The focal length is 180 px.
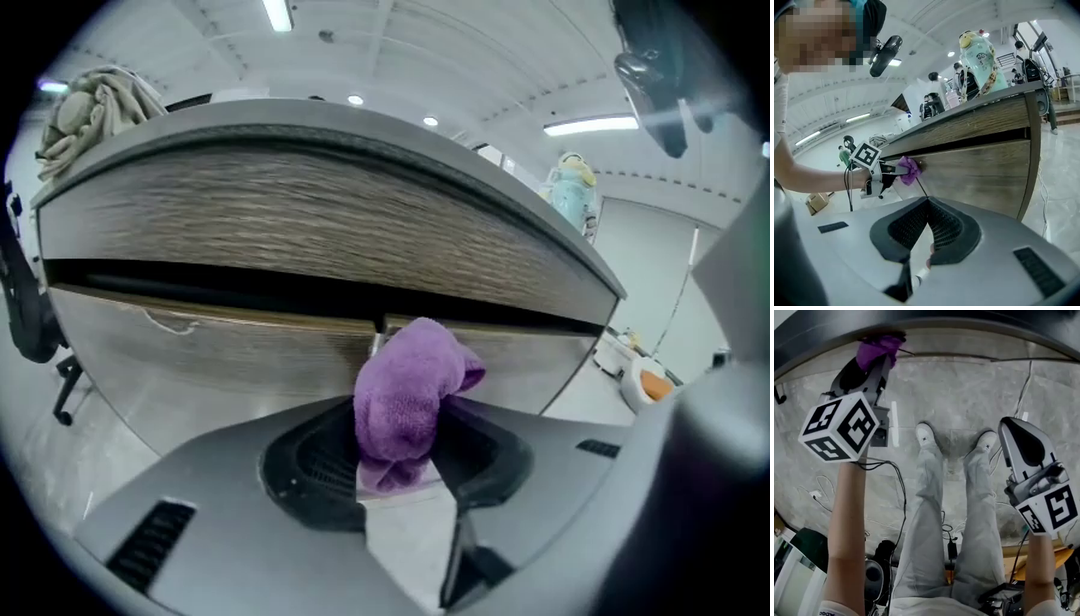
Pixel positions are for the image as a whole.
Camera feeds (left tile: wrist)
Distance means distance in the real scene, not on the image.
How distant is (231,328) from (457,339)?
134mm

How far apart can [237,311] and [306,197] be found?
2.61 inches

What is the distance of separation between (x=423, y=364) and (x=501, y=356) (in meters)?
0.11

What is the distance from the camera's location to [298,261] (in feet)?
0.22

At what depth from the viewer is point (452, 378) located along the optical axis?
80mm

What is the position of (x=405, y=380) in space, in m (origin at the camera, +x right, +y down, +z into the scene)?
(0.007, 0.030, 0.072)

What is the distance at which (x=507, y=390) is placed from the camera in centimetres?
17.2

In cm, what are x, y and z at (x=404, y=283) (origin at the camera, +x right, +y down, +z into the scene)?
(0.7, -1.1, 8.4)

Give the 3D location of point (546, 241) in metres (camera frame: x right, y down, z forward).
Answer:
(0.101, -0.043, 0.091)

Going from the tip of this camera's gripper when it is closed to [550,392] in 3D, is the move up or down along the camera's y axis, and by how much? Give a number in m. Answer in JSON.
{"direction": "down", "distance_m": 0.094}

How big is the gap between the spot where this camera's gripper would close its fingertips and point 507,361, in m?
0.11

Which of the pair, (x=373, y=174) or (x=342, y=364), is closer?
(x=373, y=174)

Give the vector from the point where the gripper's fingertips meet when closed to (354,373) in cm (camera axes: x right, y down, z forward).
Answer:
(-3.0, -1.2, 0.0)

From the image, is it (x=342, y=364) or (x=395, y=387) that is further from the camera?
(x=342, y=364)

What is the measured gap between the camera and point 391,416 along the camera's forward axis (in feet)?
0.23

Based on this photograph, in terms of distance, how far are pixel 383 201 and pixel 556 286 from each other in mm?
142

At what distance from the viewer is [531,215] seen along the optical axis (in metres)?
0.08

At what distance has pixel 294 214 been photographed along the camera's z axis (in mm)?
60

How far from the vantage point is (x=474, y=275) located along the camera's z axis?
9.0 centimetres

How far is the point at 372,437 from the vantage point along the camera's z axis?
0.07 meters

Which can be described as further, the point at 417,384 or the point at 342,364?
the point at 342,364

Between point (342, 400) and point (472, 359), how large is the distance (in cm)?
7.7

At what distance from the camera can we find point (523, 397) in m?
0.20

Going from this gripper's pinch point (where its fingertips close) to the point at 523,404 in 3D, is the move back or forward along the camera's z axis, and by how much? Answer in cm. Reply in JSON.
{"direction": "forward", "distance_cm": 10.4}
